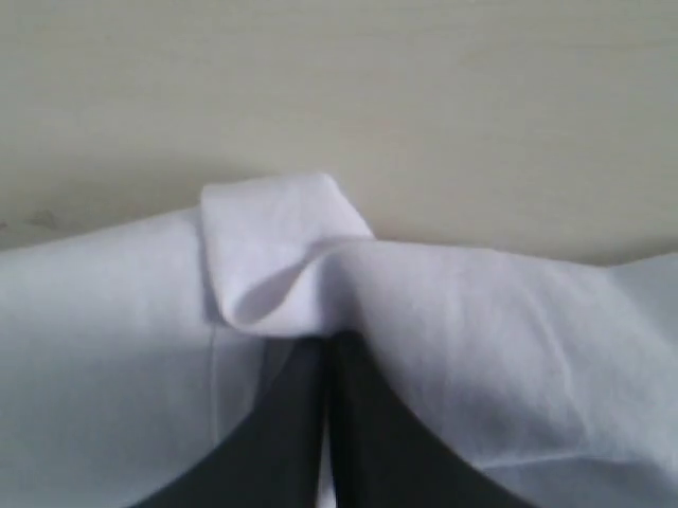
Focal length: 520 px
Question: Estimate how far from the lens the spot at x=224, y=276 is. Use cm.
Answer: 12.0

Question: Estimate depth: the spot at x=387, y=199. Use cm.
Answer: 12.7

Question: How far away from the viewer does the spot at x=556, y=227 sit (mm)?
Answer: 120

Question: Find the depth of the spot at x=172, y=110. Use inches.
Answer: 5.5

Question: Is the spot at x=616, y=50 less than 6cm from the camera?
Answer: no

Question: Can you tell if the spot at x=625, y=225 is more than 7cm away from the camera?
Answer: yes

